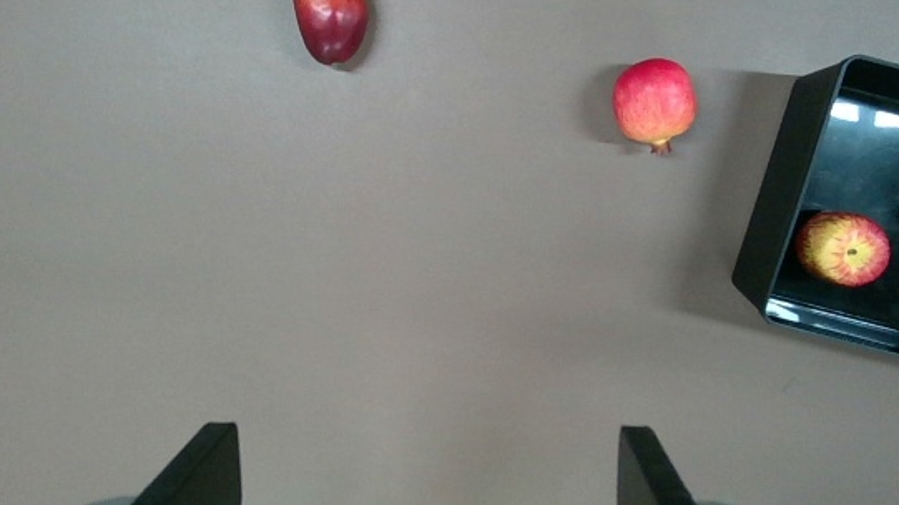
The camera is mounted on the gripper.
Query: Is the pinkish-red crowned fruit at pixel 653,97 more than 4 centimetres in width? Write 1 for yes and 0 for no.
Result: 1
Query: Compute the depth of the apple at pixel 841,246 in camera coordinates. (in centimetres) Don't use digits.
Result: fifty-nine centimetres
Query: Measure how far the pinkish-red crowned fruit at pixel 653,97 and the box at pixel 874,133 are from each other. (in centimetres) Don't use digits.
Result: twenty-five centimetres
